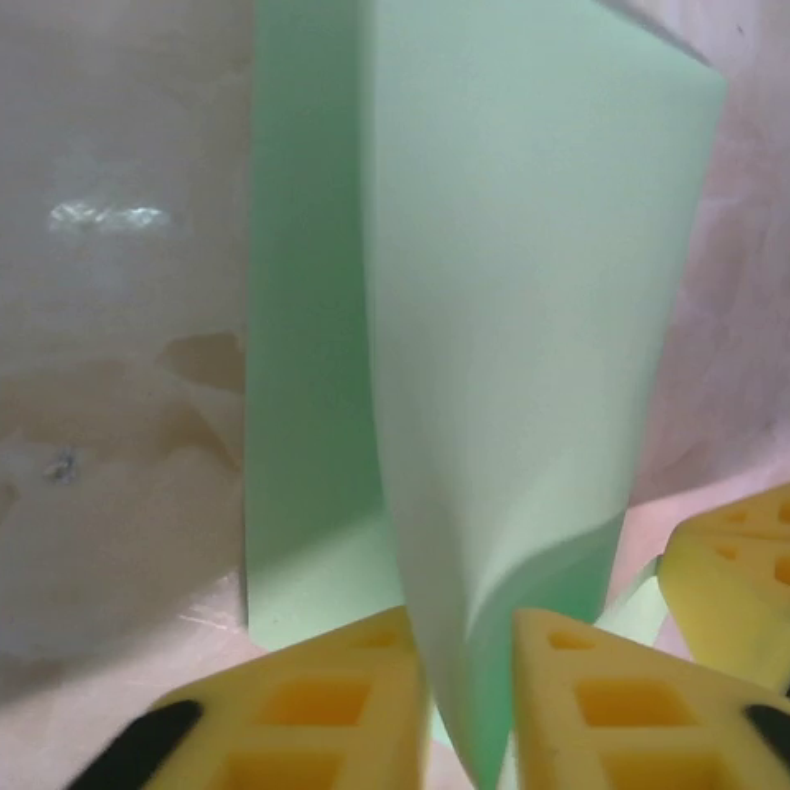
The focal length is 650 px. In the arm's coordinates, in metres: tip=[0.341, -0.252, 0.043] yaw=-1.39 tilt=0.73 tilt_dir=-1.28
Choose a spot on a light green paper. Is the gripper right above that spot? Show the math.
Light green paper: pixel (539, 144)
Going straight down, the gripper lands at: (371, 554)
Offset right in the picture ≈ 0.035 m
Offset up in the picture ≈ 0.066 m
Picture right, in the arm's axes = (cos(yaw), sin(yaw)) = (cos(-1.39), sin(-1.39)) = (0.180, -0.984)
Picture up, in the arm's axes = (-sin(yaw), cos(yaw)) = (0.984, 0.180)
Move = offset right × picture right + offset up × picture up = 0.035 × (0.180, -0.984) + 0.066 × (0.984, 0.180) = (0.071, -0.023) m
Target = tip + move = (0.341, -0.252) + (0.071, -0.023) = (0.412, -0.275) m
Length of the move = √(0.071² + (-0.023)²) = 0.075 m
Lined up (within 0.02 m)? 0.075 ≥ 0.02, so no
